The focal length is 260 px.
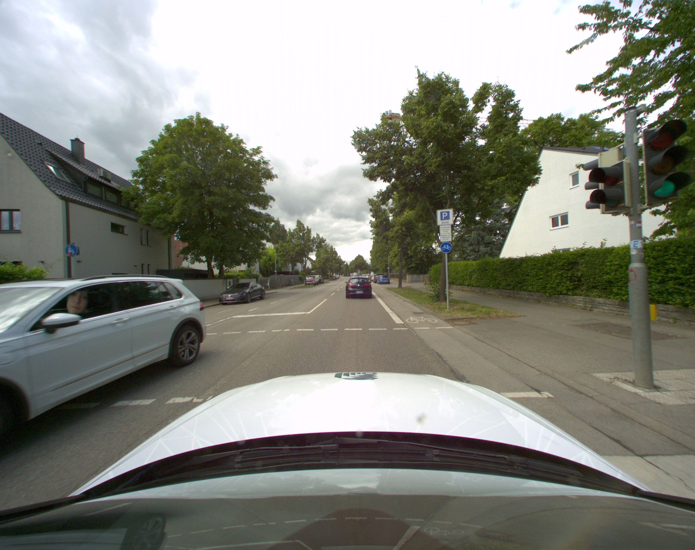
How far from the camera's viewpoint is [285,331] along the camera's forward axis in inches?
284

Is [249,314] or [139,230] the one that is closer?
[249,314]

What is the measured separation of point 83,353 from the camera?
126 inches

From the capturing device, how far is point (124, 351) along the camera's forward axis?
3.47 m

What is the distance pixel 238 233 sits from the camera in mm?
22390

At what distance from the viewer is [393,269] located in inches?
2372

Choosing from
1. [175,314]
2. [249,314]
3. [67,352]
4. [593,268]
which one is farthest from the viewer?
[249,314]

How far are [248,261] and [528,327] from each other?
23776mm

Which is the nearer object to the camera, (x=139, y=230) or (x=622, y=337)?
(x=622, y=337)

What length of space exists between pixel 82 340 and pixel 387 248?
59.4m

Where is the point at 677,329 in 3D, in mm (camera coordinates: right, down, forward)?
(7061, 1206, 5639)

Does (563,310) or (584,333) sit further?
(563,310)

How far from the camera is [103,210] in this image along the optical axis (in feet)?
54.3

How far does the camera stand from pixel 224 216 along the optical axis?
1947cm

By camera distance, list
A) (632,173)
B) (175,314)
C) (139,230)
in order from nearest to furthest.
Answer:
(632,173), (175,314), (139,230)

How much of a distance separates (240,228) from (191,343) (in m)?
21.7

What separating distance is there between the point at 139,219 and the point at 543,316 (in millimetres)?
23476

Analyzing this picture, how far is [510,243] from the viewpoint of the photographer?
26.1m

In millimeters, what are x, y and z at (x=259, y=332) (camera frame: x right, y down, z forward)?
(-2576, 1612, 7178)

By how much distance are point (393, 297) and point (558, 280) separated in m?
9.23

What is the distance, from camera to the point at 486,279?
15272 mm

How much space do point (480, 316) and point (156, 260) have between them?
25376mm

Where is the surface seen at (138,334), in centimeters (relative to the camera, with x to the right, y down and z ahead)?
(-305, 86, 371)
